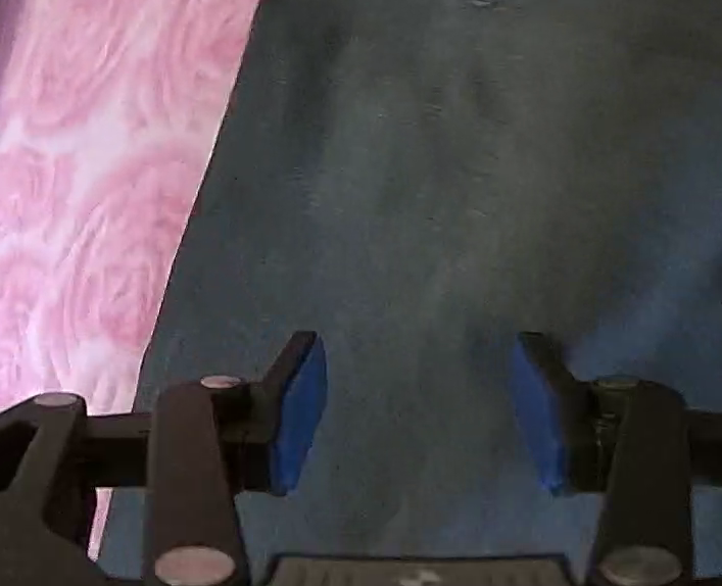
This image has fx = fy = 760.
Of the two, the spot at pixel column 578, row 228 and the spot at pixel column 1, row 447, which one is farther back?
The spot at pixel column 578, row 228.
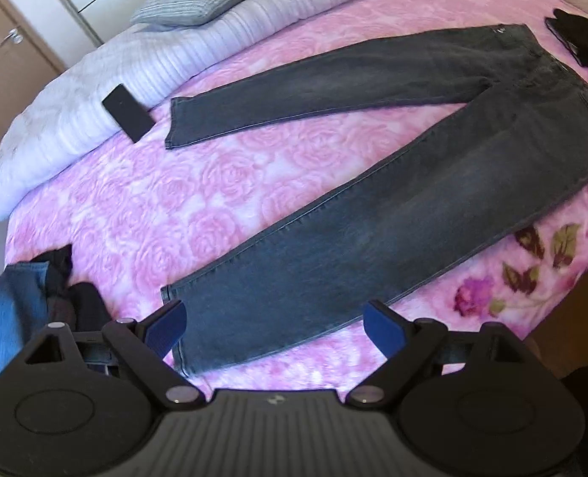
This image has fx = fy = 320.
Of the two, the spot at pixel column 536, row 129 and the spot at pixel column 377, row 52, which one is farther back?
The spot at pixel column 377, row 52.
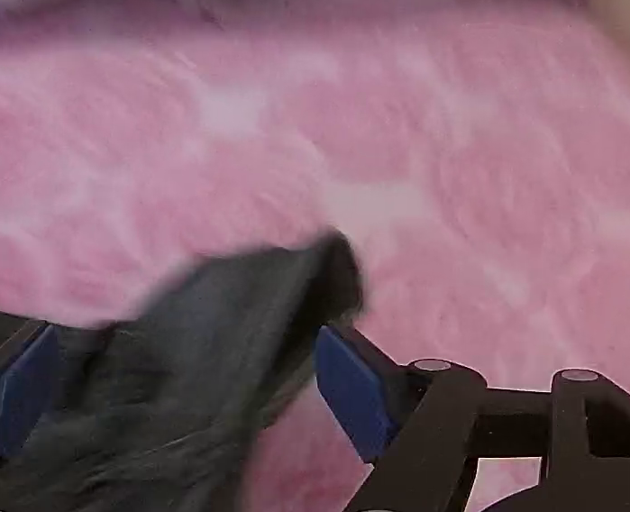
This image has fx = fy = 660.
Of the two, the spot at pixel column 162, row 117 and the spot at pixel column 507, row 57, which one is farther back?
The spot at pixel column 507, row 57.
